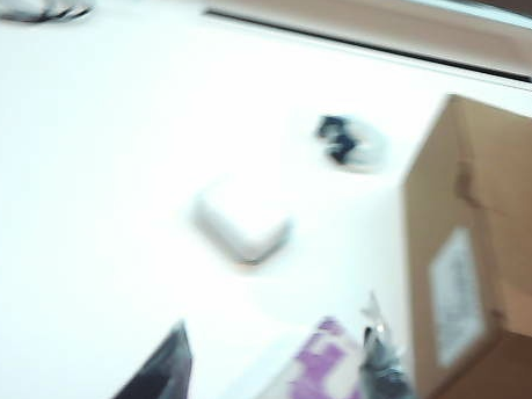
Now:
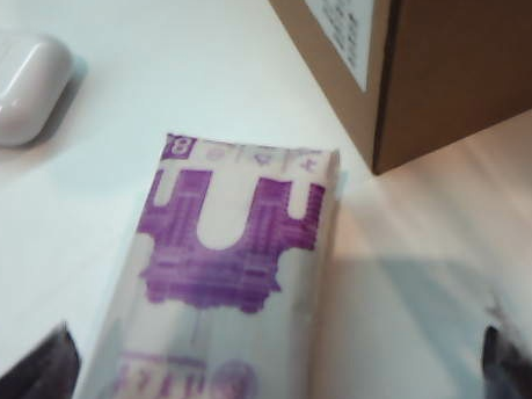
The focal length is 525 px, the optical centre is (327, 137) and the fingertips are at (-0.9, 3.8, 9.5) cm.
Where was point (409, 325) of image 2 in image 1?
out of view
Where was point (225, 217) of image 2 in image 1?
[343, 384]
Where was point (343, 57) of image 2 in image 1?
[441, 340]
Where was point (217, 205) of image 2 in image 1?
[342, 375]
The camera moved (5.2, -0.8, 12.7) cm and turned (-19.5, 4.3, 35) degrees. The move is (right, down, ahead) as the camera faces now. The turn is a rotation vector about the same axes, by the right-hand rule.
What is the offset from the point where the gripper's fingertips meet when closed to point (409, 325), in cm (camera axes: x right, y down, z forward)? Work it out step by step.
Match in image 1: out of view, so can't triangulate
Depth: about 14.8 cm
Right of the camera = (x - centre x) * depth / focal length = (409 - 327) * 14.8 / 525 = 2.3 cm
Down from the camera = (y - centre y) * depth / focal length = (325 - 137) * 14.8 / 525 = 5.3 cm
Offset = (right, down, depth) - fingertips = (2.3, 5.3, 14.8) - (-0.9, 3.8, 9.5) = (3.2, 1.5, 5.3) cm
If I closed now, would that point be between the fingertips? no
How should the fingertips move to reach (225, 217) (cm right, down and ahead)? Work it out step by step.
Match in image 1: (343, 384)
Lens distortion: small
Corrected for the turn = (343, 384) rotated by (19.5, -4.3, -35) degrees = (382, 162)
Disparity in x = 382 - 225 = 157 px
Pixels from centre = 382 - 327 = 55 px
Depth = (focal length * move right - pixels from centre * move ahead) / disparity = (525 * 5.2 - 55 * 12.7) / 157 = (2730 - 698.5) / 157 = 2031.5 / 157 = 12.9 cm
Right of the camera = (x - centre x) * depth / focal length = (225 - 327) * 12.9 / 525 = -2.5 cm
Down from the camera = (y - centre y) * depth / focal length = (217 - 137) * 12.9 / 525 = 2.0 cm
Offset = (right, down, depth) - fingertips = (-2.5, 2.0, 12.9) - (-0.9, 3.8, 9.5) = (-1.6, -1.8, 3.4) cm
If I closed now, would that point be between the fingertips? no
